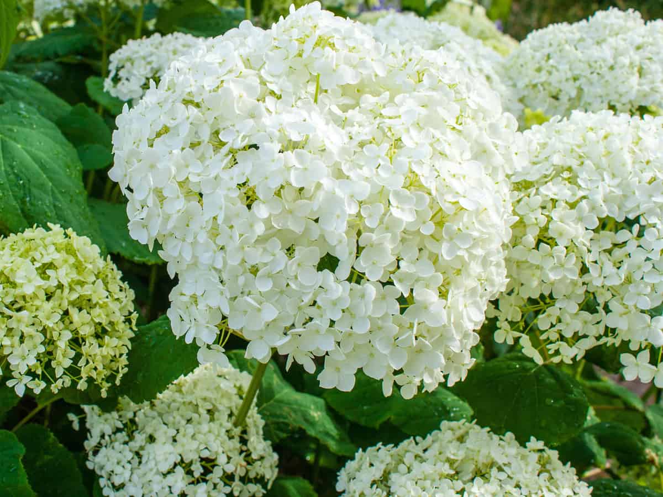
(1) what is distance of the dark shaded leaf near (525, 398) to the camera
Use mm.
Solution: 632
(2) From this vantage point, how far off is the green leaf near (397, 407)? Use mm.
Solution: 676
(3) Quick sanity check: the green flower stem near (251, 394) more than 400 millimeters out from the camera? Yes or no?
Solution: Yes
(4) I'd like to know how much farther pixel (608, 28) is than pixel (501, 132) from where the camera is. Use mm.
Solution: 215
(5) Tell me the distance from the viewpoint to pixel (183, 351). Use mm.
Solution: 578
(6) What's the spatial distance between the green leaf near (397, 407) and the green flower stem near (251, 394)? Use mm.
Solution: 107
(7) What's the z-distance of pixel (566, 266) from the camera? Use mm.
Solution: 574
